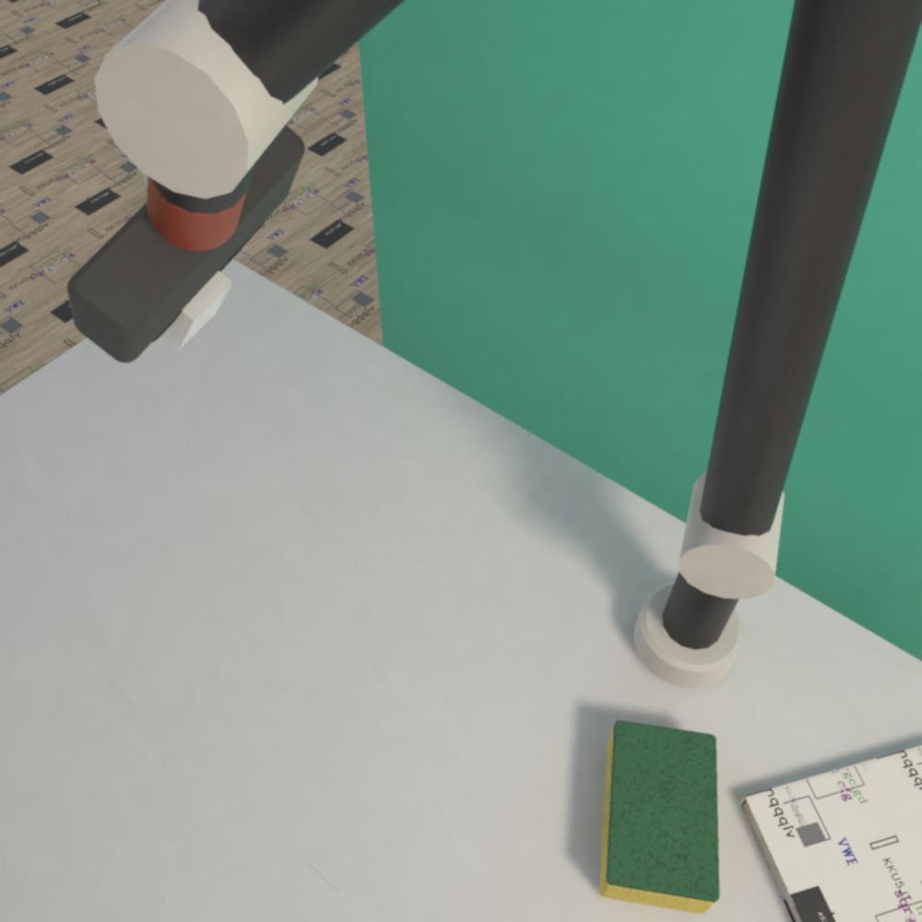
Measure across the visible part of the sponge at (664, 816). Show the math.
Real size ≈ 7.2 cm
Opposite edges: (604, 813), (717, 820)
Size in pixels = √((717 - 604)² + (820 - 813)²) = 113 px
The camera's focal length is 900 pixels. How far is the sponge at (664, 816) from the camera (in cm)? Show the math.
Distance = focal length · real size / size in pixels = 900 · 7.2 / 113 = 57.3 cm
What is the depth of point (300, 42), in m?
0.301
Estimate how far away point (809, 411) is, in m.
0.940
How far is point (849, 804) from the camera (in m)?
0.606
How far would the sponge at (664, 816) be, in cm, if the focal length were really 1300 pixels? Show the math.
Distance = focal length · real size / size in pixels = 1300 · 7.2 / 113 = 82.8 cm
